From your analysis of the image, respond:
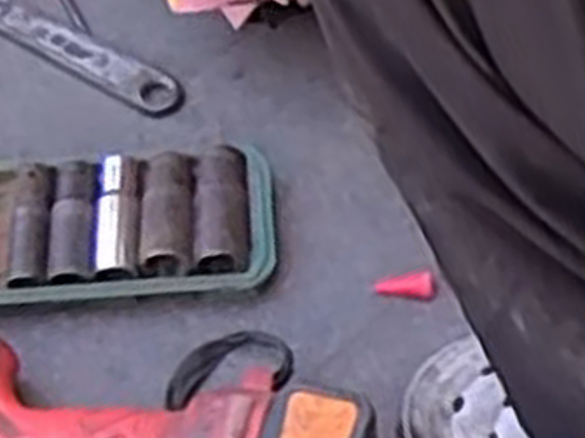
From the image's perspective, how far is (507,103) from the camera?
0.34 m

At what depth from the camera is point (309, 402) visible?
64.1 cm

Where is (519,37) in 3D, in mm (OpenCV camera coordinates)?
(53, -42, 316)

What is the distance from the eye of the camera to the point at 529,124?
34.4cm

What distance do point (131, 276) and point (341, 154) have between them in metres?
0.15

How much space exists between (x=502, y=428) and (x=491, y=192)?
30.6 cm

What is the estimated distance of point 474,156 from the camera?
1.169 ft

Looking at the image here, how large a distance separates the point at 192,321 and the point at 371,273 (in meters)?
0.11

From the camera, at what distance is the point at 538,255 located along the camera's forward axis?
0.38m

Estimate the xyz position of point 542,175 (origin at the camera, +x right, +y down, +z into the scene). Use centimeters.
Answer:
(6.5, -1.1, 35.4)

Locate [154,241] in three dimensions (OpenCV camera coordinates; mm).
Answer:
(-76, 13, 736)

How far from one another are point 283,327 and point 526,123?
41.4 centimetres

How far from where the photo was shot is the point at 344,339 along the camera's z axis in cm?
74.2

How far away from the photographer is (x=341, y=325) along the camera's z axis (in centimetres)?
74.7

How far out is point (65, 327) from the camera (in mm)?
748

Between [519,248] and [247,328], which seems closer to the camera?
[519,248]

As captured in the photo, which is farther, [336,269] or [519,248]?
[336,269]

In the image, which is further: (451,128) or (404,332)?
(404,332)

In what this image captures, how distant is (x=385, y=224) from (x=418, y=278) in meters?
0.05

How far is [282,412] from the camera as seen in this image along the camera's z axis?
64.5cm

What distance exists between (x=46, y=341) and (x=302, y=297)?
0.15m
